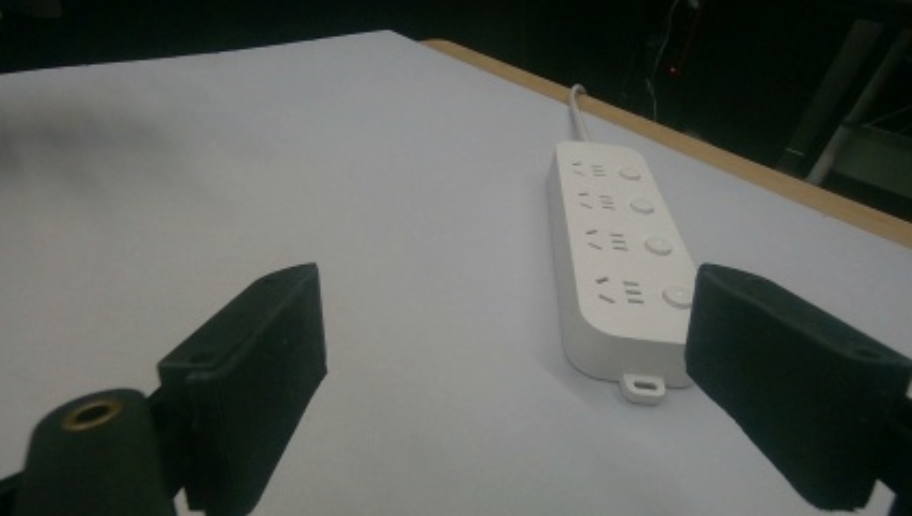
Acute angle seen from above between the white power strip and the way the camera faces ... 1 degree
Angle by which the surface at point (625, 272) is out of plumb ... 90 degrees
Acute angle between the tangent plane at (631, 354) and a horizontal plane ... 85 degrees
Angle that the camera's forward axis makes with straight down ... 51 degrees
